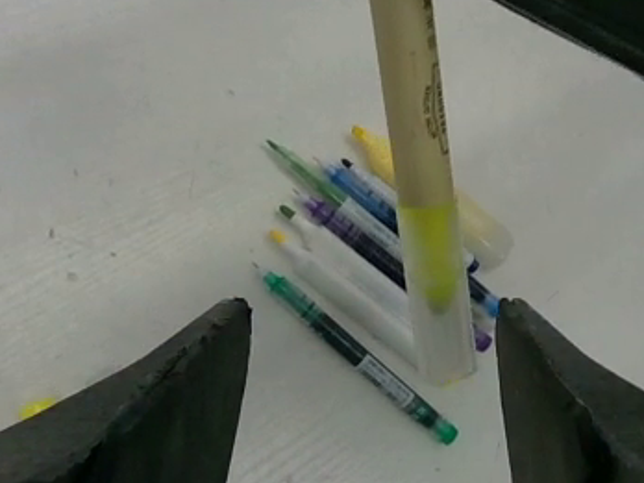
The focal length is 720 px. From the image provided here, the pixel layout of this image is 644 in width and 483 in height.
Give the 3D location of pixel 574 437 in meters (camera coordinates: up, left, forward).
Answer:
(-0.023, -0.030, 0.083)

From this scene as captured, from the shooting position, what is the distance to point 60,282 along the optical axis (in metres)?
0.295

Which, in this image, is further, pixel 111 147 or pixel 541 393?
pixel 111 147

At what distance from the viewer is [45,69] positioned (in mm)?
312

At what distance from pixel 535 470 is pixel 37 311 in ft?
0.748

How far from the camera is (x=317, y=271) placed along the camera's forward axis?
0.330 metres

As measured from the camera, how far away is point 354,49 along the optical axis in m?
0.376

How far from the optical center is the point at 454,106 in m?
0.392

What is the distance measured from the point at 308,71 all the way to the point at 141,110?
85mm

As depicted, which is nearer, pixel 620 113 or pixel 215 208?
pixel 215 208

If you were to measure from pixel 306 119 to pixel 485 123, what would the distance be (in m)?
0.110

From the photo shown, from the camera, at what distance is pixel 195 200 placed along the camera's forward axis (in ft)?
1.060

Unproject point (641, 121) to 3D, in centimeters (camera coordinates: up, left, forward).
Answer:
(8.0, -21.1, 45.1)

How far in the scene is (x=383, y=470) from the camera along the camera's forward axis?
1.067 ft

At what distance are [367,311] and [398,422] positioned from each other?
0.052 metres

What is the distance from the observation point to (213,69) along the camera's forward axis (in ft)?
1.123

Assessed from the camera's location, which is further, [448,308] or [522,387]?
[448,308]

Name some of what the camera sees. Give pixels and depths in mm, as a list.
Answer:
- pen (408, 76): 123 mm
